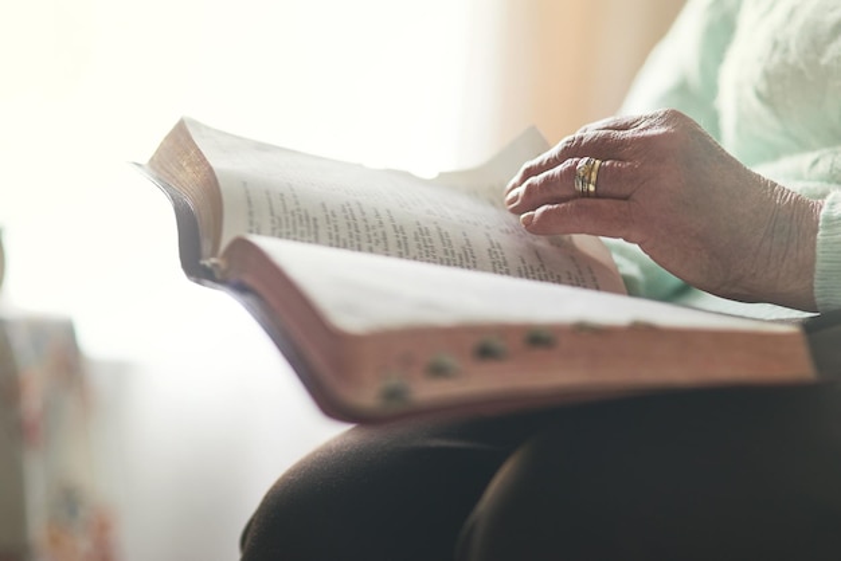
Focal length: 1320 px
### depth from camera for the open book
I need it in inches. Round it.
20in

